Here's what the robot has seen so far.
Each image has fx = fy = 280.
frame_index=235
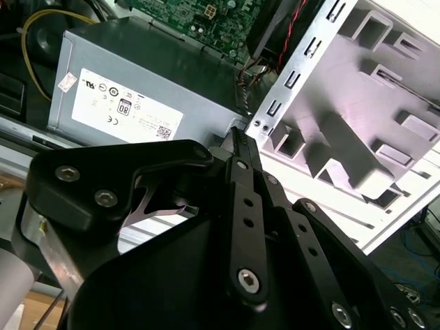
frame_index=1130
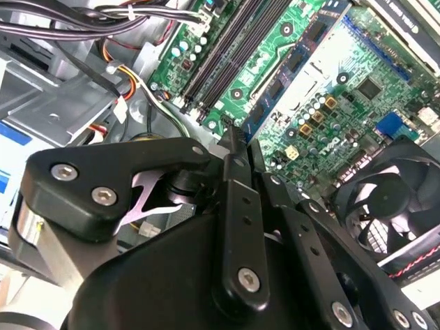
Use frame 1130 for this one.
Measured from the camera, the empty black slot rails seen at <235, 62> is 10 inches away.
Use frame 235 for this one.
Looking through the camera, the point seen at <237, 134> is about 6 inches away.
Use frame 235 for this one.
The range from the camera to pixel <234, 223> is 3 inches.
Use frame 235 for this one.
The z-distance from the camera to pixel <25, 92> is 8 inches.
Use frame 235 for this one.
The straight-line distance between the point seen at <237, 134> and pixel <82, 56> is 5 inches.
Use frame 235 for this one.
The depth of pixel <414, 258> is 63 inches.
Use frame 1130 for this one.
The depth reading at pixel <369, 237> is 9 inches.
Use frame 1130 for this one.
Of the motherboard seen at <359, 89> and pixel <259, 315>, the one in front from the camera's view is pixel <259, 315>.
